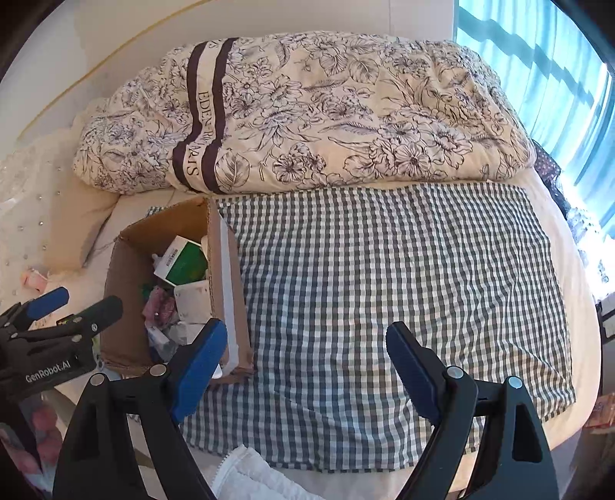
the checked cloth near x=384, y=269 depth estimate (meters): 0.387
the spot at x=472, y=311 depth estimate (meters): 0.314
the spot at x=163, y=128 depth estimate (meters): 0.584
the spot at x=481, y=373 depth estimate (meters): 0.263
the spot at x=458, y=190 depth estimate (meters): 0.432
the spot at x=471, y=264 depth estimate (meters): 0.352
